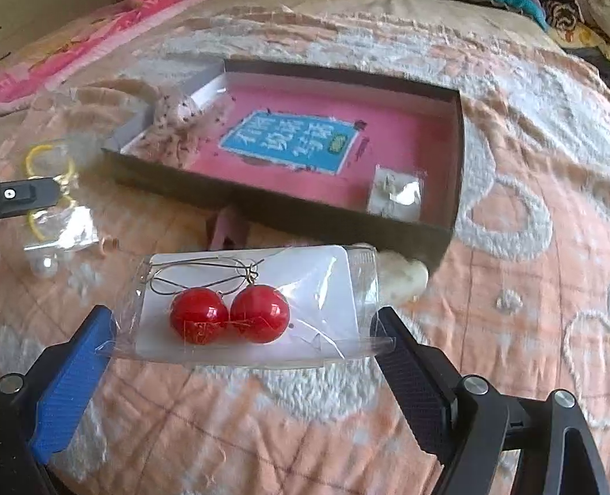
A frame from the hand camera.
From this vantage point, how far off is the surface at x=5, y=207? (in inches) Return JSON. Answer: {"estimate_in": 5.6}
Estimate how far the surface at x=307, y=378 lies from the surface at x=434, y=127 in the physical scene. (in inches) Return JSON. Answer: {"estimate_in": 11.2}
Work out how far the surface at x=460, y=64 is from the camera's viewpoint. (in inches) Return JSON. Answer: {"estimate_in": 19.0}
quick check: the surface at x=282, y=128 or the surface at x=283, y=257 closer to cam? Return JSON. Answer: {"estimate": "surface at x=283, y=257"}
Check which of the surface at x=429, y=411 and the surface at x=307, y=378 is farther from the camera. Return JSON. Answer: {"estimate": "surface at x=307, y=378"}
